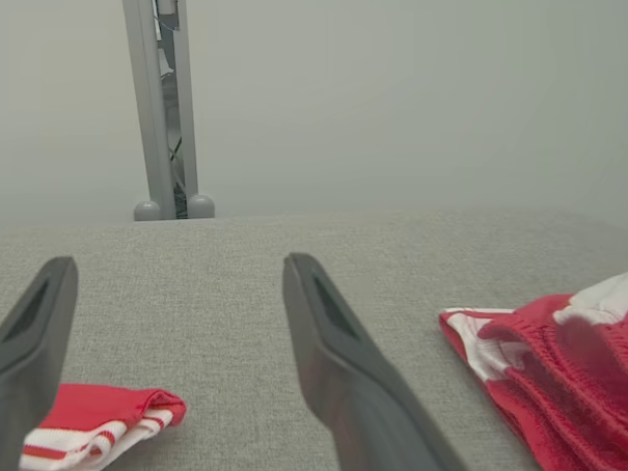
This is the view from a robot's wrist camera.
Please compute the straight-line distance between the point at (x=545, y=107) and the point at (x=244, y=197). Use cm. ~40.0 cm
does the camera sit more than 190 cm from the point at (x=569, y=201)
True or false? false
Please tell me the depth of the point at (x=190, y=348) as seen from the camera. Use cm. ~27.3 cm
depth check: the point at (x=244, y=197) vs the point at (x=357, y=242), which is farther the point at (x=244, y=197)
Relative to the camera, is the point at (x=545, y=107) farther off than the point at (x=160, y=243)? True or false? true
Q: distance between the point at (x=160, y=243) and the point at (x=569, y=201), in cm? ~64.1 cm
